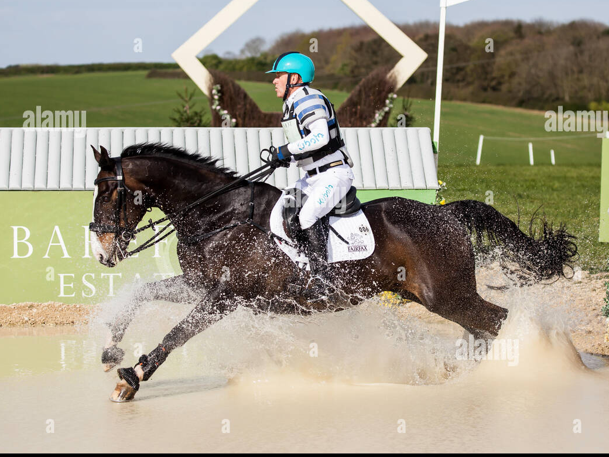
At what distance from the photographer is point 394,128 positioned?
31.8 feet

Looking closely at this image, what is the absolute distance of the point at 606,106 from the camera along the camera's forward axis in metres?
36.2

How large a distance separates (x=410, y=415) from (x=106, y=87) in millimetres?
39850

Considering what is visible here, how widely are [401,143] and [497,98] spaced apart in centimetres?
3330

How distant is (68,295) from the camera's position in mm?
8892

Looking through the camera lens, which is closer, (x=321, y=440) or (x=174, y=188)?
(x=321, y=440)

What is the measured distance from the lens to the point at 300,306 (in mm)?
5882

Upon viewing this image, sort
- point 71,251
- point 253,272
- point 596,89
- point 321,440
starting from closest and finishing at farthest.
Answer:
point 321,440 < point 253,272 < point 71,251 < point 596,89

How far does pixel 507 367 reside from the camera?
6.50m

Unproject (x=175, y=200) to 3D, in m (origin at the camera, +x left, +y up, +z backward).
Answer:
(0.87, 0.19, -5.77)

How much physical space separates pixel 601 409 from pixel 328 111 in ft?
8.74

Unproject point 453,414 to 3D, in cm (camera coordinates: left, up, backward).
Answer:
(-96, -120, -545)

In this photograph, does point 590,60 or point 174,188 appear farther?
point 590,60

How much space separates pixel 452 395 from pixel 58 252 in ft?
15.8

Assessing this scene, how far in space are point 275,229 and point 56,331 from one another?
128 inches

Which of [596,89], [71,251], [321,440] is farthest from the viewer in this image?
[596,89]

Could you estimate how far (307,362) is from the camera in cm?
647

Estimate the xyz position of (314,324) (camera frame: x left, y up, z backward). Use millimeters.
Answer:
(-82, -772, -6791)

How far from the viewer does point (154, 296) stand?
19.5ft

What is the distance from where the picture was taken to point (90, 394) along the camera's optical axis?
5.86m

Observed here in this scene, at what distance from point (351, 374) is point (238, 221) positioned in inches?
59.9

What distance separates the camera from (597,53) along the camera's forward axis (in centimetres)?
3922

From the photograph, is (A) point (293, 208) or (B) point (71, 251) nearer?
(A) point (293, 208)
